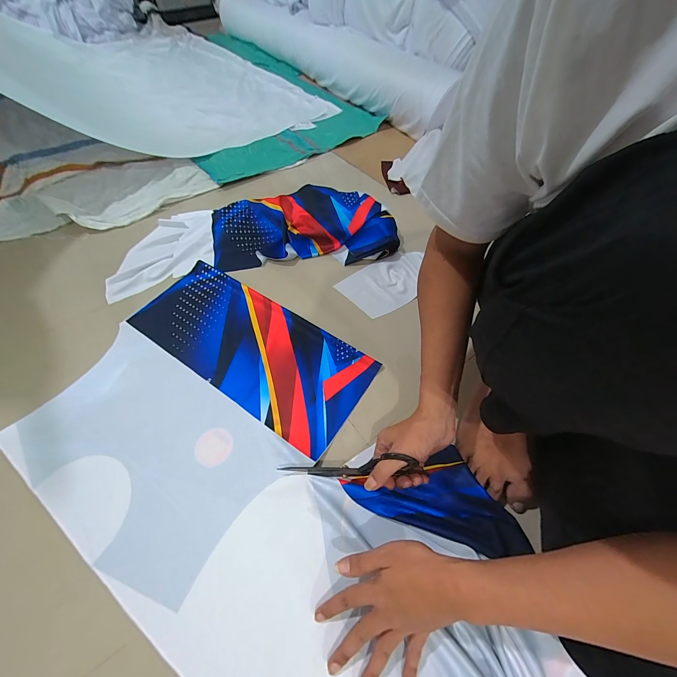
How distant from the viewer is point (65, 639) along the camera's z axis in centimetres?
37.1

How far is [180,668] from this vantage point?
0.352m

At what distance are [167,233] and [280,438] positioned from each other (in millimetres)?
651

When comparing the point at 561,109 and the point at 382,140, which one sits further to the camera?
the point at 382,140

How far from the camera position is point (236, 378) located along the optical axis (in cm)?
55.5

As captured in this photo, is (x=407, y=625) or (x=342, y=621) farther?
(x=342, y=621)

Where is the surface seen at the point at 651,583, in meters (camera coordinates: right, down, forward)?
(0.255, 0.200, 0.235)

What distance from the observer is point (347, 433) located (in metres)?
0.499

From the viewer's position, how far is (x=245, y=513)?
44.1cm

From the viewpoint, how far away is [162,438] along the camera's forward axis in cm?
49.9

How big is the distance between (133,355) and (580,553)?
2.428 feet

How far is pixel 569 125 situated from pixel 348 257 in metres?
0.555

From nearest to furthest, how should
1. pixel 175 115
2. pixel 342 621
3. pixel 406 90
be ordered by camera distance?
pixel 342 621 → pixel 406 90 → pixel 175 115

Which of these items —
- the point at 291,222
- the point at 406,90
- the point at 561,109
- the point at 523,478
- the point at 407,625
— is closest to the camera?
the point at 561,109

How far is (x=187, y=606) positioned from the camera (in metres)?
0.385

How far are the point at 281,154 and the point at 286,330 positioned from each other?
71.5 centimetres

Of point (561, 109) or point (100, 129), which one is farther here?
point (100, 129)

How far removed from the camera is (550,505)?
0.386 m

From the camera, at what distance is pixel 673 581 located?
0.230 m

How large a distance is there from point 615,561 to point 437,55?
4.319 ft

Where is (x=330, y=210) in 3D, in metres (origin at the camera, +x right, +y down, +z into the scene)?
(-0.020, -0.315, 0.708)

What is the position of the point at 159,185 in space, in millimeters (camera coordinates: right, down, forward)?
(-563, -483, 905)

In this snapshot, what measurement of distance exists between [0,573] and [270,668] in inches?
16.36
